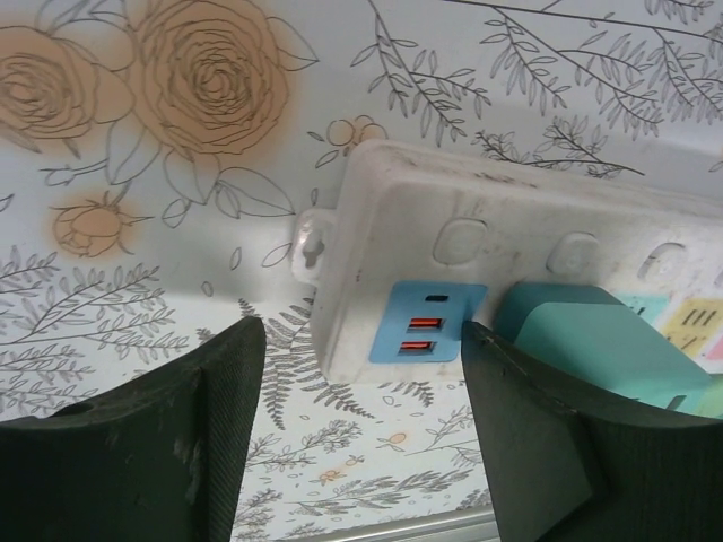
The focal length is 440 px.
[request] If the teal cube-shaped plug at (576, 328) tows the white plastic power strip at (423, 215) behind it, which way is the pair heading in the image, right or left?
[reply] Right.
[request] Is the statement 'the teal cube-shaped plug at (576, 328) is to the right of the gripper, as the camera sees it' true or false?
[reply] True.
